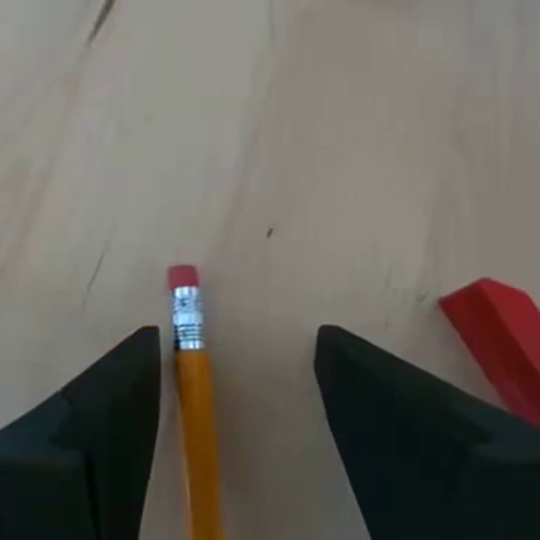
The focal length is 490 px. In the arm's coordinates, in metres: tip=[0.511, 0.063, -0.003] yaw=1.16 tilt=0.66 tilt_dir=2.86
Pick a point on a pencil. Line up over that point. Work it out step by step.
Pencil: at (194, 384)
Going straight down, the gripper lands at: (248, 351)
Error right in the image ≈ -0.012 m
Error up in the image ≈ -0.008 m
Image right, in the arm's axes = (cos(yaw), sin(yaw)) = (cos(1.16), sin(1.16)) = (0.399, 0.917)
Image up, in the arm's axes = (-sin(yaw), cos(yaw)) = (-0.917, 0.399)
Move = error right × image right + error up × image up = -0.012 × (0.399, 0.917) + (-0.008) × (-0.917, 0.399) = (0.003, -0.014) m
Goal = tip + move = (0.511, 0.063) + (0.003, -0.014) = (0.514, 0.049) m
Distance to move = √(0.003² + (-0.014)²) = 0.014 m
Lined up before the move (within 0.02 m)? 0.014 < 0.02, so yes
